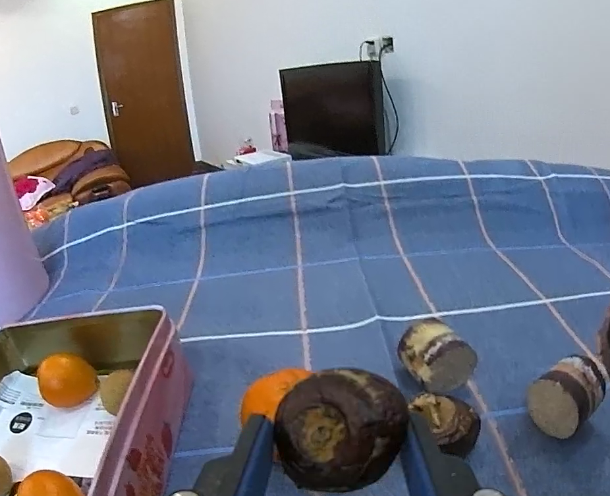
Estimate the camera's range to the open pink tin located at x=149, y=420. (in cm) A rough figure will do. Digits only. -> 16
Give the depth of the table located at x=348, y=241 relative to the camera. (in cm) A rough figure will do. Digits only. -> 36
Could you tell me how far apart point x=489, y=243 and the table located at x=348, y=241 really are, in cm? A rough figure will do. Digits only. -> 13
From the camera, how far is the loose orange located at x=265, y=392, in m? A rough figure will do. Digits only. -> 0.16
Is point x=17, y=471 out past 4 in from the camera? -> Yes.
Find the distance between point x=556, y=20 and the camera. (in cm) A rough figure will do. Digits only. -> 88
